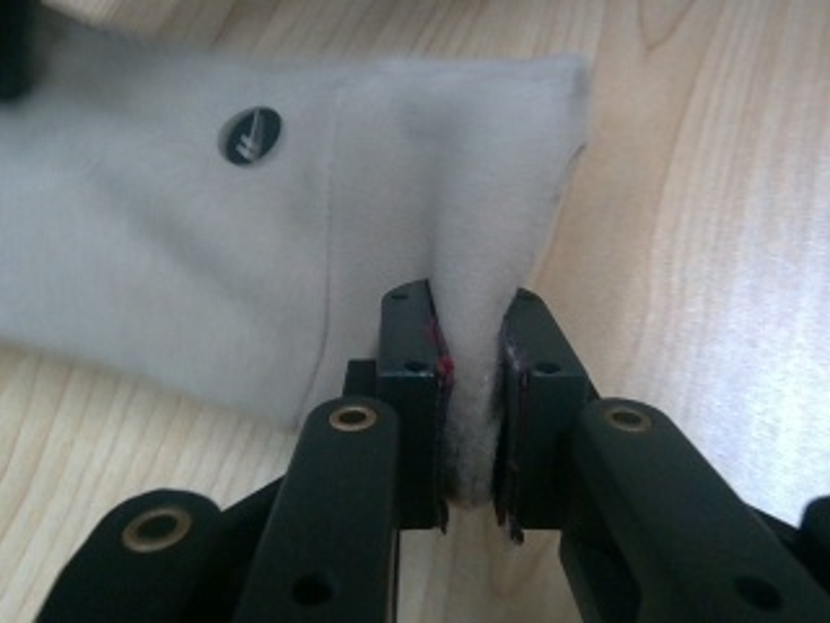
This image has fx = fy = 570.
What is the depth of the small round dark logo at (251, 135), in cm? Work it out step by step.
Real size ~ 1.8 cm
Edge pixels: (227, 160), (275, 112)
Size in the image = sqrt((275 - 227)**2 + (160 - 112)**2) = 68 px
Distance = focal length * real size / size in the image = 570 * 1.8 / 68 = 15.1 cm
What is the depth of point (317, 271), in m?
0.12
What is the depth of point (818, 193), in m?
0.11
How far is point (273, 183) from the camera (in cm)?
13.5
